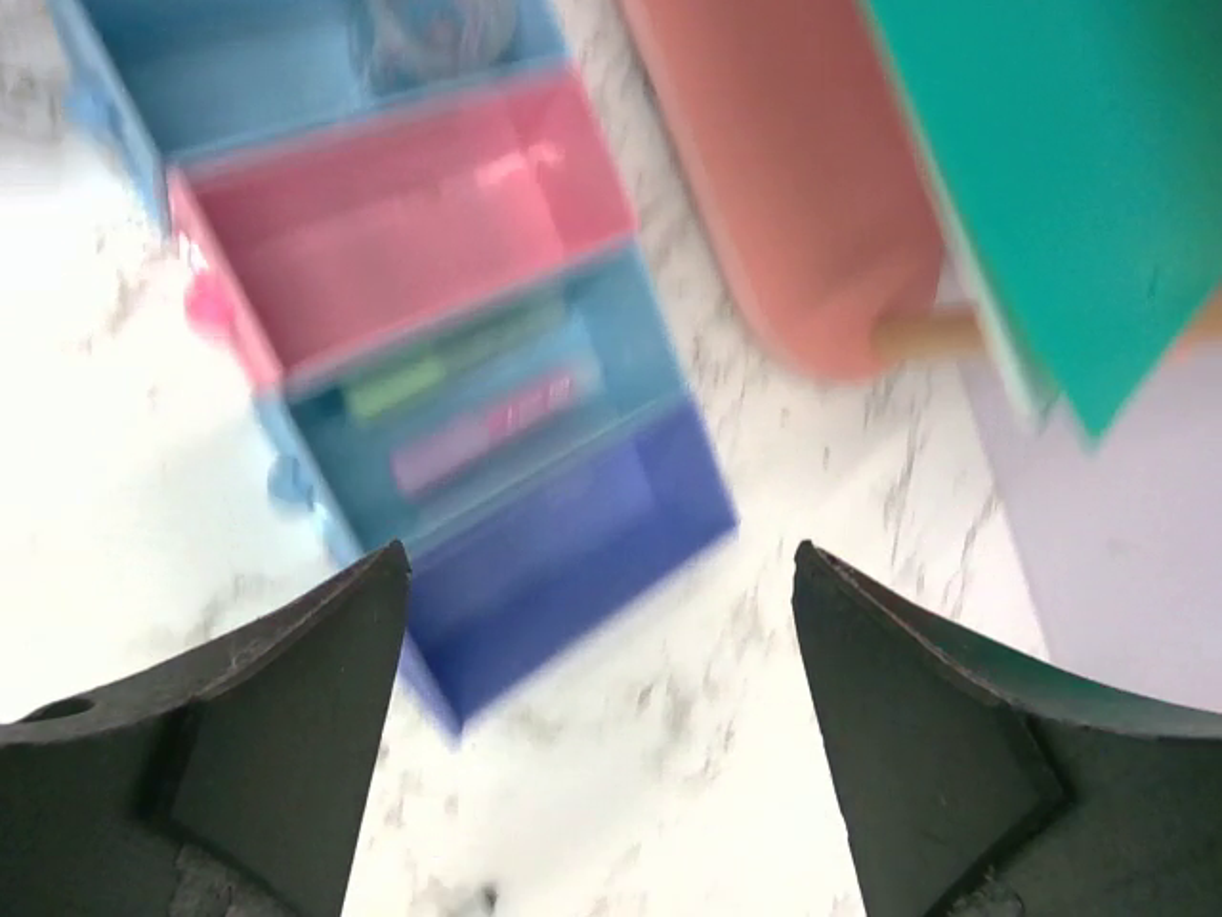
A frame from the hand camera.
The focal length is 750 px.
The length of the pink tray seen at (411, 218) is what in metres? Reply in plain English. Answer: The estimated length of the pink tray seen at (411, 218) is 0.176 m.
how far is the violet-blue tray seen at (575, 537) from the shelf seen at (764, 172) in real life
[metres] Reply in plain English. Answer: The Euclidean distance from the shelf seen at (764, 172) to the violet-blue tray seen at (575, 537) measures 0.230 m.
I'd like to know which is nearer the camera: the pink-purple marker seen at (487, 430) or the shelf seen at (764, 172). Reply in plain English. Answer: Between the pink-purple marker seen at (487, 430) and the shelf seen at (764, 172), the one closer to the camera is the pink-purple marker.
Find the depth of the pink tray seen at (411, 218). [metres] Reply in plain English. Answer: The pink tray seen at (411, 218) sits 0.346 m from the camera.
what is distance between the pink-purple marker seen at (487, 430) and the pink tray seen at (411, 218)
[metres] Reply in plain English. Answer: The pink-purple marker seen at (487, 430) and the pink tray seen at (411, 218) are 0.105 m apart.
